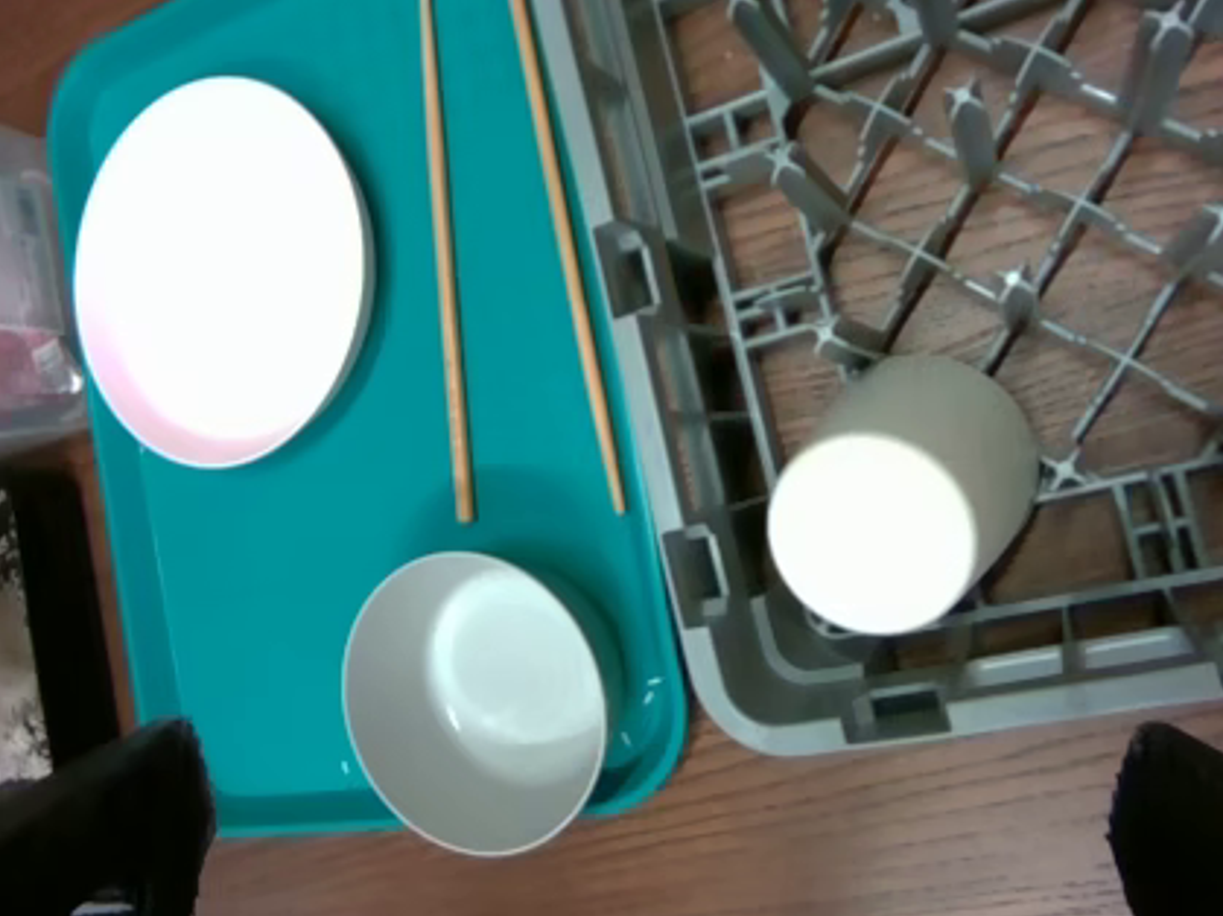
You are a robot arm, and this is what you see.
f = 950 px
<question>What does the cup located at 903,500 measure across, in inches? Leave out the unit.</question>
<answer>2.2</answer>
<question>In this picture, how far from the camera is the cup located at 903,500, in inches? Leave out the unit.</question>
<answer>9.7</answer>
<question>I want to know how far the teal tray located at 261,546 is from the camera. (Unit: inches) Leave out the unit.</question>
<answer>18.5</answer>
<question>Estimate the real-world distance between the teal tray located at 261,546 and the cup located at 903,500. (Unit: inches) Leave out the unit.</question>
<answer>13.6</answer>
